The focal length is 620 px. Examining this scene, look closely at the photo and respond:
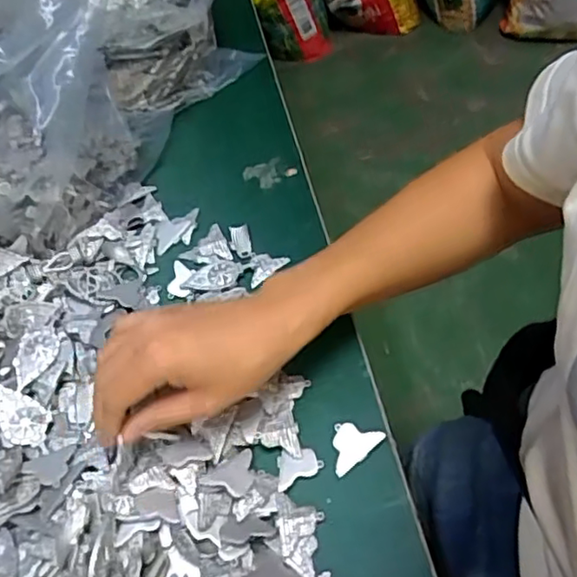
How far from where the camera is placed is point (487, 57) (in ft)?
5.74

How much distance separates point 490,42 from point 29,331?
5.577ft

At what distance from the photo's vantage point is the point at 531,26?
65.75 inches

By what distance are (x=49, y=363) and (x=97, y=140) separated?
202 millimetres

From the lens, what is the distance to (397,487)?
0.38m

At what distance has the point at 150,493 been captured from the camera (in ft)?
1.24

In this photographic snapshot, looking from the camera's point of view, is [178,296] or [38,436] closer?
[38,436]

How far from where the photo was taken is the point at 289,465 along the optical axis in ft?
1.29

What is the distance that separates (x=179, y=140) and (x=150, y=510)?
330 millimetres

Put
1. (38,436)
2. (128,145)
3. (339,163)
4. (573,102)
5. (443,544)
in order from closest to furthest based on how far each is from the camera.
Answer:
(573,102)
(38,436)
(443,544)
(128,145)
(339,163)

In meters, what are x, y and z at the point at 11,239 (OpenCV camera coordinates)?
(-0.219, -0.040, 0.488)

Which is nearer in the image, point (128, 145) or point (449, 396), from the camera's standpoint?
point (128, 145)

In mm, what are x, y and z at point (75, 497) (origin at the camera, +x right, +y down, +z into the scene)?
(-128, 123, 385)

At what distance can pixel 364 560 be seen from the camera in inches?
14.31

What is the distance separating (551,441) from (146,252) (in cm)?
32.1

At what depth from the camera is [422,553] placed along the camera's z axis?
36.2cm

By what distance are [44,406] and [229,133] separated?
0.949 feet

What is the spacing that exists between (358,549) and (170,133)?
15.28 inches

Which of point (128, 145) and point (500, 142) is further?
point (128, 145)

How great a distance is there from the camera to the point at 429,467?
522 mm

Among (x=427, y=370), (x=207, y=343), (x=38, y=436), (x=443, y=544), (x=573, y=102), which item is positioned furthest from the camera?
(x=427, y=370)

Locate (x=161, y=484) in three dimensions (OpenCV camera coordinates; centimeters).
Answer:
(-7.5, 11.4, 38.0)

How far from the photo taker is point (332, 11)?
5.881ft
